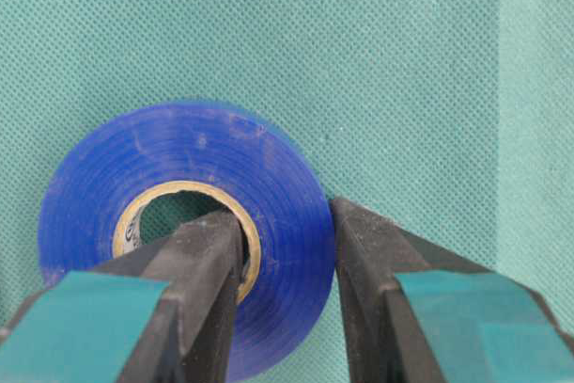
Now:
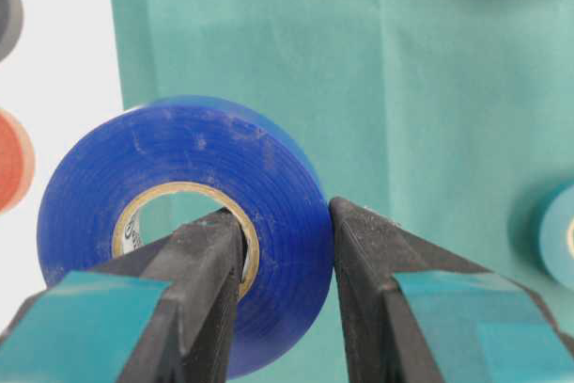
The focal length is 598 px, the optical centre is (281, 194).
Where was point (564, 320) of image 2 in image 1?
moved
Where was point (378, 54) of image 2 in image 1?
out of view
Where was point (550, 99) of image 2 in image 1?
out of view
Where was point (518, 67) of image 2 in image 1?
out of view
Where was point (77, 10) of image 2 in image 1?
out of view
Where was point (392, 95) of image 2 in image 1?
[520, 67]
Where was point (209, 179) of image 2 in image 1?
moved
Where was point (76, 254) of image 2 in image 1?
on the gripper
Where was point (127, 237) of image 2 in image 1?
moved
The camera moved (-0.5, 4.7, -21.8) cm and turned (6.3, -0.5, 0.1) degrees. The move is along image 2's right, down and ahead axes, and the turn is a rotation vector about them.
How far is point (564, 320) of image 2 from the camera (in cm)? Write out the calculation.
Same point in image 1: it moved, so can't triangulate
Estimated depth: about 8.9 cm
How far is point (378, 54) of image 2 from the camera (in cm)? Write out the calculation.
Same point in image 1: out of view, so can't triangulate
Estimated depth: about 37.8 cm
